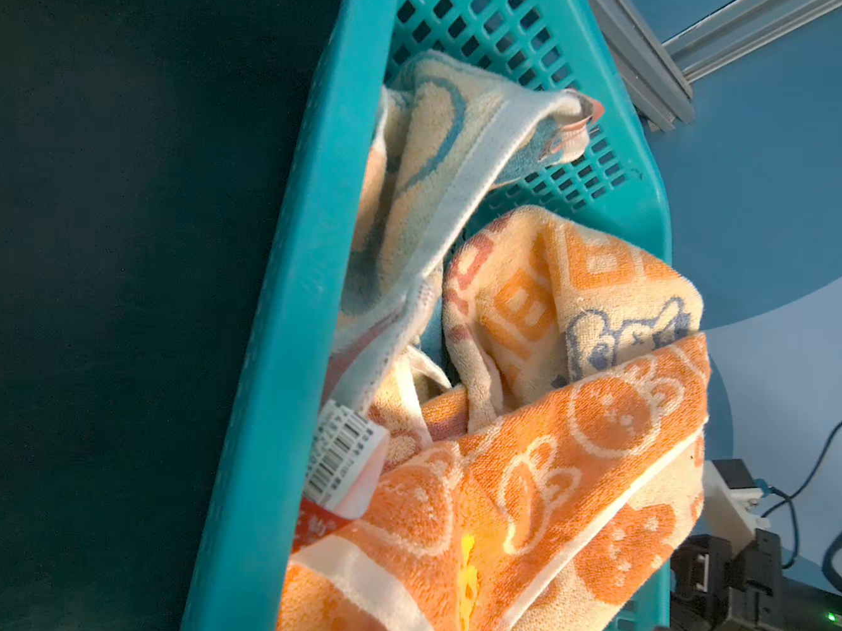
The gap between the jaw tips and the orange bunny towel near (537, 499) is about 99 millimetres.
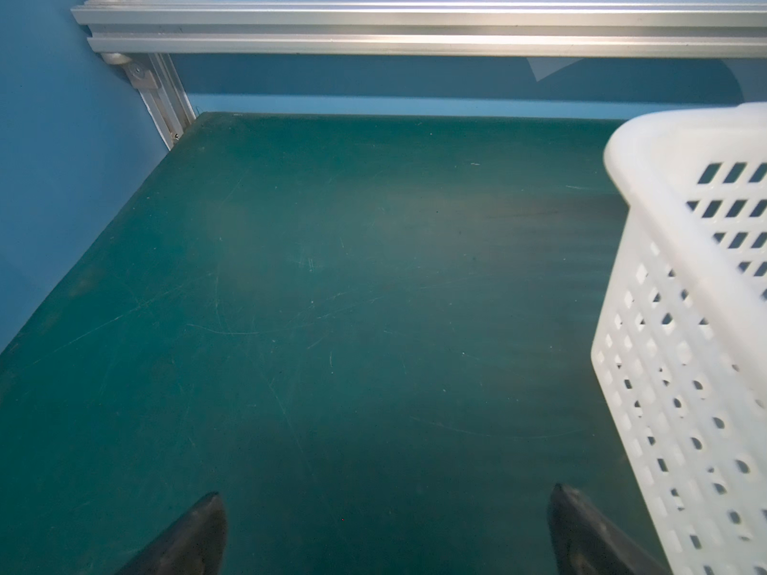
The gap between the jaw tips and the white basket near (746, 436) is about 105 millimetres.
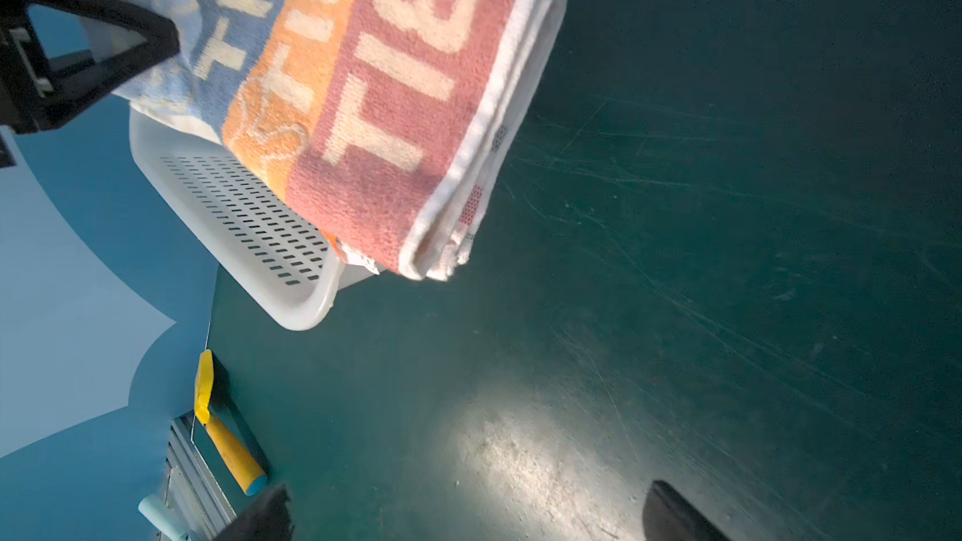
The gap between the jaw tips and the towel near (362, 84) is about 155 millimetres.
